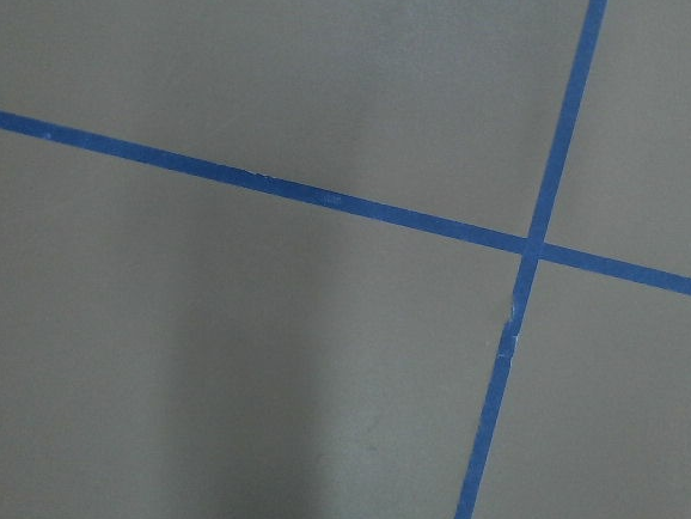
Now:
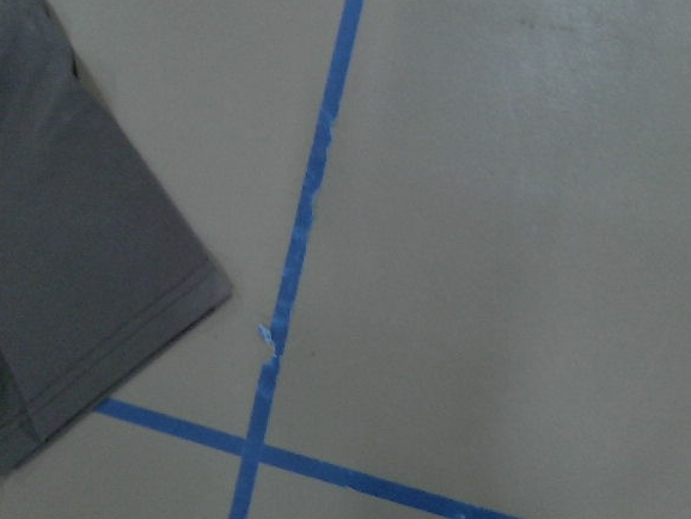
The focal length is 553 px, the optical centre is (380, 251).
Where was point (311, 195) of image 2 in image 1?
out of view
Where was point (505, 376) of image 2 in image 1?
[86, 14]
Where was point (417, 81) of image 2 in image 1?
out of view
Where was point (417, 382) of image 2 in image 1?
[10, 21]
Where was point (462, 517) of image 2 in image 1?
[50, 138]
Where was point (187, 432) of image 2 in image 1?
out of view
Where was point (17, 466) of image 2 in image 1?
out of view
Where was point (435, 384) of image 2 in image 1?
[26, 23]
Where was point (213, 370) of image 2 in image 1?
out of view
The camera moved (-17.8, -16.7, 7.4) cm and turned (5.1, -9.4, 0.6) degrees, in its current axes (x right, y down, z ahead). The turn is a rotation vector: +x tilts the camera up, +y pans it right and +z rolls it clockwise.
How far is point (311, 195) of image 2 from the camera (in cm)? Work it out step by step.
In image 1: out of view, so can't triangulate
Depth ≈ 29.6 cm
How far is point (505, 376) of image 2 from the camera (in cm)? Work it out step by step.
In image 1: (86, 14)
Lens distortion: small
With the camera's turn undone = (86, 14) rotated by (-5.1, 9.4, -0.6) degrees = (199, 86)
Parallax in x = 199 − 505 = -306 px
Pixels from centre = 199 − 380 = -181 px
Depth = (focal length × move right − pixels from centre × move ahead) / parallax = (553 × (-17.8) − (-181) × 7.4) / (-306) = (-9843.4 − (-1339.4)) / (-306) = -8504 / (-306) = 27.8 cm
